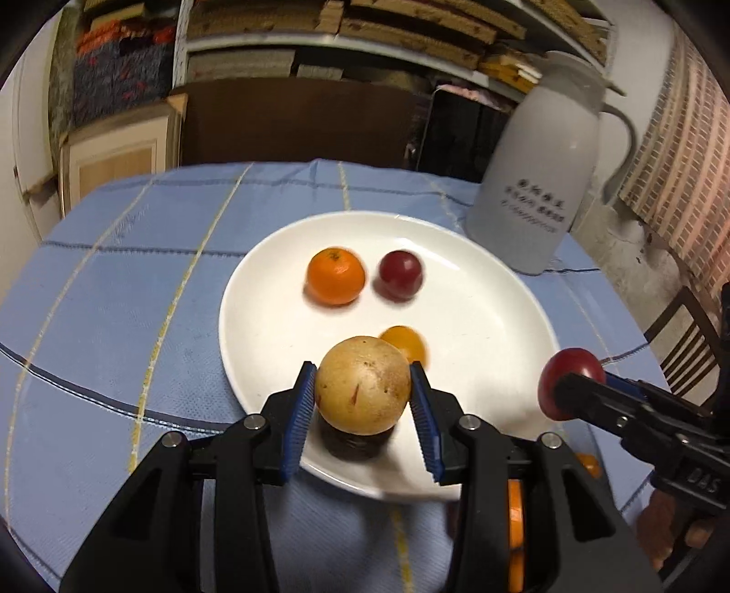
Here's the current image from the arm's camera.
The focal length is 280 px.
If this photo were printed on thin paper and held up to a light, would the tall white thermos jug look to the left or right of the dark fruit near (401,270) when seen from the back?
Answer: Left
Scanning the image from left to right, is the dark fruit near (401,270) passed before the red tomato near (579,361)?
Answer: Yes
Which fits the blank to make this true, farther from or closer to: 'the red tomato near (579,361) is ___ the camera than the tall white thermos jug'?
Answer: Closer to
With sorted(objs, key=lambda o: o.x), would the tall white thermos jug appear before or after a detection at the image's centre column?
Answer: After
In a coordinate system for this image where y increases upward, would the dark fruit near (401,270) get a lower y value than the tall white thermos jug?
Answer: Yes
